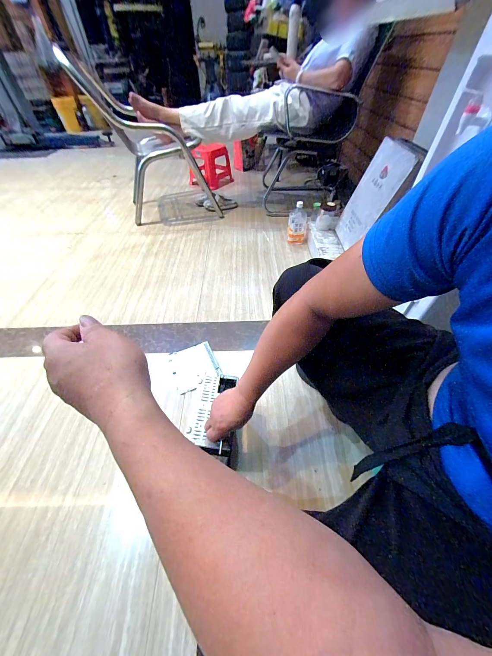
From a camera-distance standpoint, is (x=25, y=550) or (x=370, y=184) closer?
(x=25, y=550)

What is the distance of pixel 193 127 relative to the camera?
4.625 feet

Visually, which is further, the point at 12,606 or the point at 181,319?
the point at 181,319

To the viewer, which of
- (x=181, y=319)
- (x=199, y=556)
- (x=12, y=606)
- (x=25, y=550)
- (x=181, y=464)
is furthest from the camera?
(x=181, y=319)

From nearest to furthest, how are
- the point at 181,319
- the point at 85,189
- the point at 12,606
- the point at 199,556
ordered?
the point at 199,556 < the point at 12,606 < the point at 181,319 < the point at 85,189

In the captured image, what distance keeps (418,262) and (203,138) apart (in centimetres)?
167.1

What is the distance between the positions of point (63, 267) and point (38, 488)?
113.8cm

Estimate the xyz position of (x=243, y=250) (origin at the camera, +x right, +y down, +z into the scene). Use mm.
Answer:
(-14, -445, 1401)

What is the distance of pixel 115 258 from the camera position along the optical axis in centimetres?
138.6

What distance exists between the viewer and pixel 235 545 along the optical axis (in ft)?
0.427

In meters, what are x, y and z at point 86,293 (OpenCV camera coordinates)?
(-0.783, -0.171, 1.206)

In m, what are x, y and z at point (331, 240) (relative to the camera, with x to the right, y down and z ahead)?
(0.454, -0.463, 1.299)

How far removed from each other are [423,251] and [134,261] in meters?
1.390

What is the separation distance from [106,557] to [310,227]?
152.0 centimetres

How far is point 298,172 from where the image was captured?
2292 millimetres

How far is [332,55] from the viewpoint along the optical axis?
1276 mm

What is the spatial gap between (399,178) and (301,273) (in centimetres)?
79.0

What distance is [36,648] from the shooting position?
48.4 centimetres

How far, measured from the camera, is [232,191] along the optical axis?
2.119 meters

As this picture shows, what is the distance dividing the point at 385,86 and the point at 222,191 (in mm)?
1242

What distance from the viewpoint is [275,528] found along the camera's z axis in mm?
143

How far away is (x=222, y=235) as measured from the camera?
1.522 metres

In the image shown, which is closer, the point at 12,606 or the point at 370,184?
the point at 12,606
